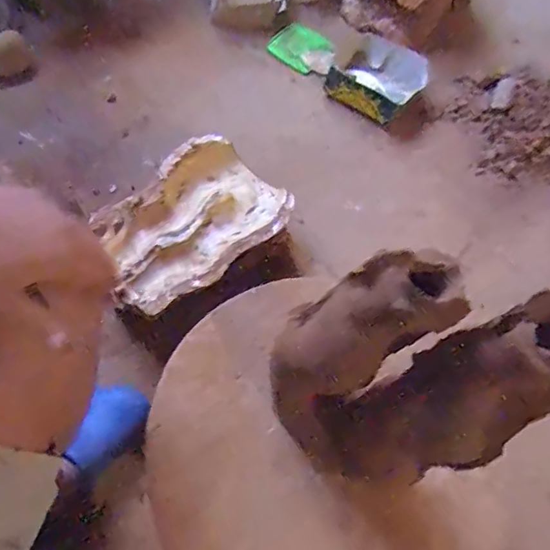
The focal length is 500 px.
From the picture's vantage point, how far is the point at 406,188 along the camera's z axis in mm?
1159

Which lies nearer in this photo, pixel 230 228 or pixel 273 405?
pixel 273 405

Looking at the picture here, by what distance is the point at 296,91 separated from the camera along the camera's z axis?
1199mm

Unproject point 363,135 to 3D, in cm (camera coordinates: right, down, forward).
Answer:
(19.4, -31.4, 114.8)

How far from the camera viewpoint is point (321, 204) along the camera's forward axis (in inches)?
46.16

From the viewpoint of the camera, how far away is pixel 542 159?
1166 mm

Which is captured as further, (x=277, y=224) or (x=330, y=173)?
(x=330, y=173)

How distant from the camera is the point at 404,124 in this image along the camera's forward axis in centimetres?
115.9

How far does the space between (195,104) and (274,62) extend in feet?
0.731

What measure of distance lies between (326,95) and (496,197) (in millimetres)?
436

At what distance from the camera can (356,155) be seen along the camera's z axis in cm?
115.2

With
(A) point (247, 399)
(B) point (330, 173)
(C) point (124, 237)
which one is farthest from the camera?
(B) point (330, 173)

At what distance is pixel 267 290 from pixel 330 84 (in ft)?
2.363

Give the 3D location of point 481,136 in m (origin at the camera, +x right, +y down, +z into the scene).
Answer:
(0.459, -0.312, 1.181)

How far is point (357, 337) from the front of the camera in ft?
1.175

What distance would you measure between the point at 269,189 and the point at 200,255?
196 millimetres

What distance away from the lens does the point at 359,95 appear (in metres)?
1.147

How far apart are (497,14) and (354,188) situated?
2.399ft

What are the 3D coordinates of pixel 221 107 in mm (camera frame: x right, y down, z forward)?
(-131, -402, 1192)

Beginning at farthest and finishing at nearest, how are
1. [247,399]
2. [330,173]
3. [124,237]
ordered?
1. [330,173]
2. [124,237]
3. [247,399]

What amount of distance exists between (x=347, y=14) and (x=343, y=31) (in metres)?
0.039

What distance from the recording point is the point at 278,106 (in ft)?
3.902
